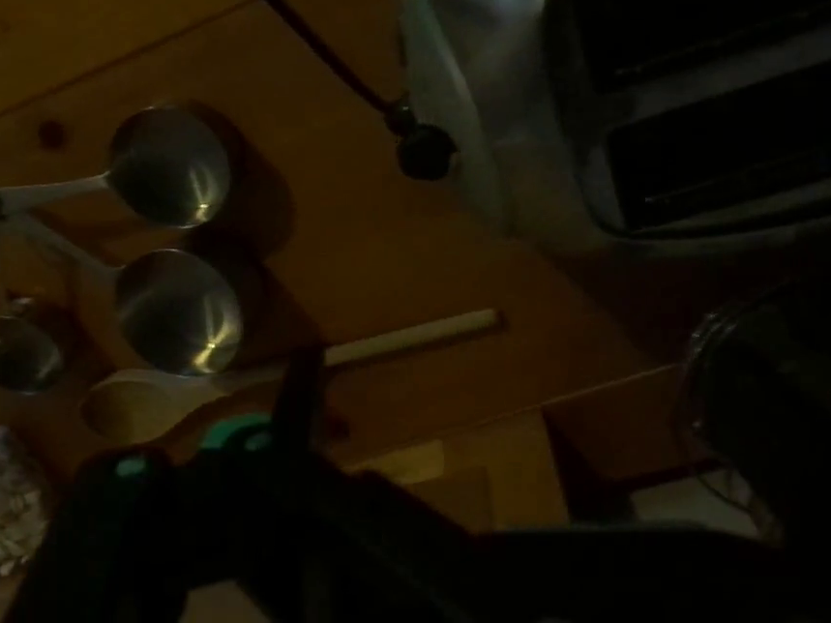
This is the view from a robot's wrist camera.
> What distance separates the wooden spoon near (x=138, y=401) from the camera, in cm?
50 centimeters
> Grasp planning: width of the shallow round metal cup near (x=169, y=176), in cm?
7 centimeters
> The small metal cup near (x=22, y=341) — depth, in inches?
19 inches
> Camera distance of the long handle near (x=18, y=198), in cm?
44 centimeters
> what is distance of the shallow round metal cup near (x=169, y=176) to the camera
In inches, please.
16 inches
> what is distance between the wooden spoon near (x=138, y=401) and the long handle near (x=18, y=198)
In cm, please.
16 centimeters
